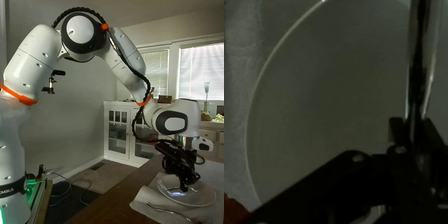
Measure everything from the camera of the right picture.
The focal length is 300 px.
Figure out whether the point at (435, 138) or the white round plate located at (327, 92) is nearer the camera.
point at (435, 138)
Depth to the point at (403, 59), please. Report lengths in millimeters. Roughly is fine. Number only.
163
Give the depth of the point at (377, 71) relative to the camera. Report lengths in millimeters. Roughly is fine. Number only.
165
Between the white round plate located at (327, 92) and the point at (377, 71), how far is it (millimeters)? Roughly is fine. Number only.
30
